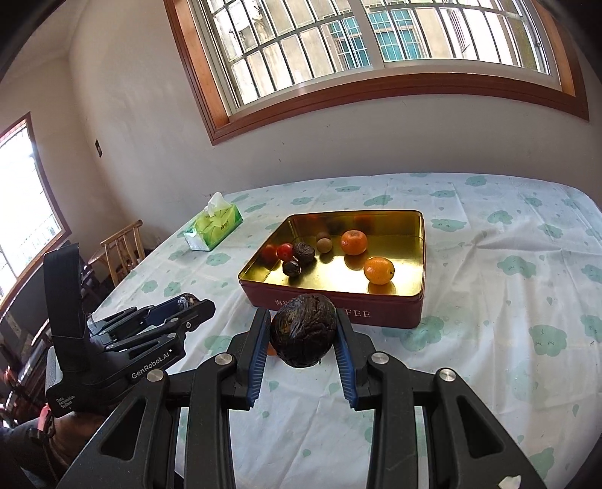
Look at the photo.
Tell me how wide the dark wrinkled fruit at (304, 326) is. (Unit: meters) 0.035 meters
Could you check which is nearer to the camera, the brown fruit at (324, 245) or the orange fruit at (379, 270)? the orange fruit
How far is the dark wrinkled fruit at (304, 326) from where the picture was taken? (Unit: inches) 3.9 inches
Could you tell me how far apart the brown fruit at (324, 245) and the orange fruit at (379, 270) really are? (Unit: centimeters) 11.8 centimeters
